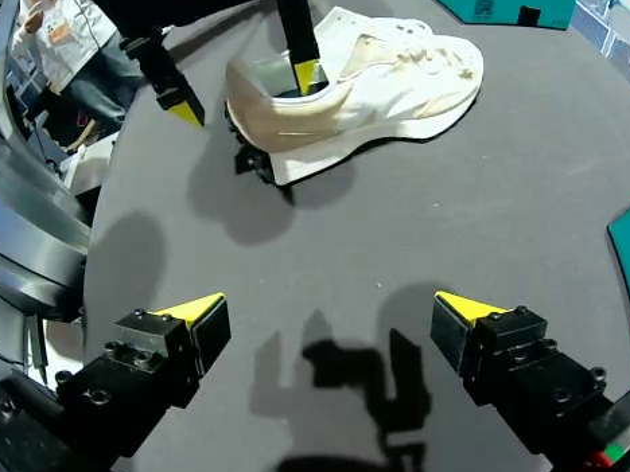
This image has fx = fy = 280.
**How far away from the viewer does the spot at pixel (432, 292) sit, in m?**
0.212 m

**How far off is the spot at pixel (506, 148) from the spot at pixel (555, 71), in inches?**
9.2 in

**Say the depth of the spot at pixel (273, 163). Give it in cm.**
26.4 cm

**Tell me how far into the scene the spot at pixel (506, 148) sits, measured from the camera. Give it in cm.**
24.4 cm

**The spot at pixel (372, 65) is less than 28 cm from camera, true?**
Yes

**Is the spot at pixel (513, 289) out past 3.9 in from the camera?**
Yes

